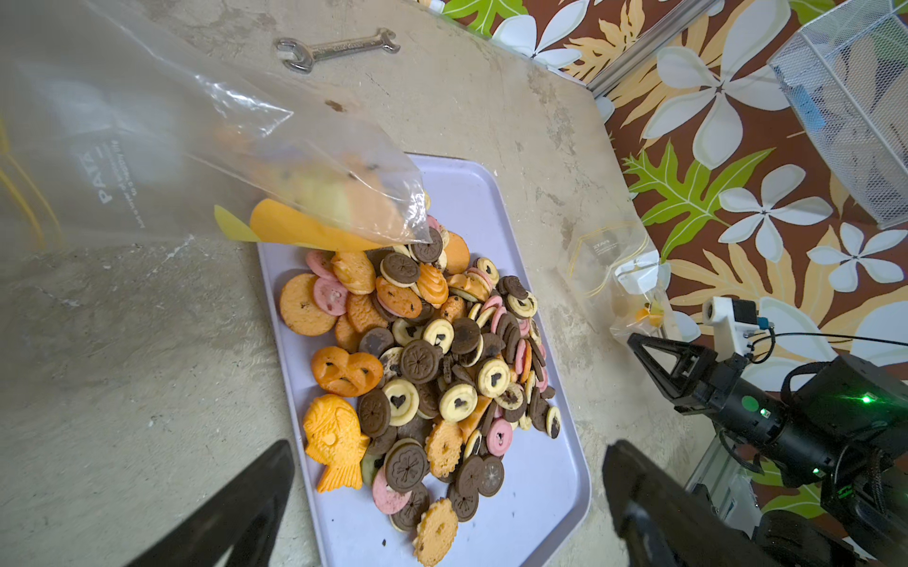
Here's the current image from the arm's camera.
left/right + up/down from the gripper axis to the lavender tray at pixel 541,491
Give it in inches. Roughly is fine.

Right by 4in and down by 9in

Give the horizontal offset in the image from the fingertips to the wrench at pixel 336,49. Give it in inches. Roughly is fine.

Left by 5in

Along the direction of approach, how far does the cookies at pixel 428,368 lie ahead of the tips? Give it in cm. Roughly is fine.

12cm

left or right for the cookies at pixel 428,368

Left

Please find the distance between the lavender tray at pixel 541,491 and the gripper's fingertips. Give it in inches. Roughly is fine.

11in

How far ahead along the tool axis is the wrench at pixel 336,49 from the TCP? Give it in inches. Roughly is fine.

13in

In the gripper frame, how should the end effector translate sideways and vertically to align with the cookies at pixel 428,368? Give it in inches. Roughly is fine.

Left by 1in and down by 3in

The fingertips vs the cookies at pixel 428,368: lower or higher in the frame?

Lower

